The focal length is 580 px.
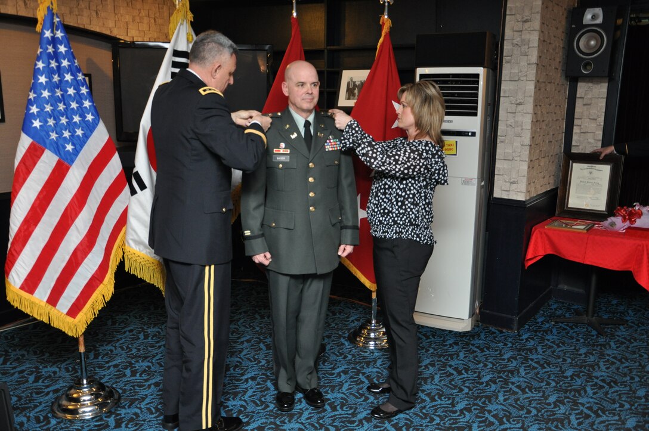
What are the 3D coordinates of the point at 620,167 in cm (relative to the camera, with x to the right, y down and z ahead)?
(194, -32, 380)

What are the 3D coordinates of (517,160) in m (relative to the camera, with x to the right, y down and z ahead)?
(1.19, -0.34, 3.57)

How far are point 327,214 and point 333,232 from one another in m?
0.10

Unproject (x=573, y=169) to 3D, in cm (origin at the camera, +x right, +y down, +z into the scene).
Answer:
(170, -32, 395)

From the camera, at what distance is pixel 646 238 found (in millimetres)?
3414

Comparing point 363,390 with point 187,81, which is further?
point 363,390

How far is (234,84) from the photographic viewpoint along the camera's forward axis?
3.93m

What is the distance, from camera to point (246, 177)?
8.31 ft

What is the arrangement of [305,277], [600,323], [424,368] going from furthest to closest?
1. [600,323]
2. [424,368]
3. [305,277]

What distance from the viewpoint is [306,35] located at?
16.5 ft

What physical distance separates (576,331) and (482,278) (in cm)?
67

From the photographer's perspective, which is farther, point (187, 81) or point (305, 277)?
point (305, 277)

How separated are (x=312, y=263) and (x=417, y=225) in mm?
499

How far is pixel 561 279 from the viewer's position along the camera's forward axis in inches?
171

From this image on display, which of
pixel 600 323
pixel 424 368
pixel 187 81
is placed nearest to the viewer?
pixel 187 81

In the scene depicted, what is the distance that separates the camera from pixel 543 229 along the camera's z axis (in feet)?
12.0

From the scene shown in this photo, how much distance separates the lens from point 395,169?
2430 millimetres

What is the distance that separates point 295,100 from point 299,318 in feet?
3.32

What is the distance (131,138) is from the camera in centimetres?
420

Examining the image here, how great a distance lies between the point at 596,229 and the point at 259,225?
226cm

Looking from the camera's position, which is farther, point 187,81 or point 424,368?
point 424,368

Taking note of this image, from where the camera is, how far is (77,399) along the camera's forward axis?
2758mm

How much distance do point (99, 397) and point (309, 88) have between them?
1774 millimetres
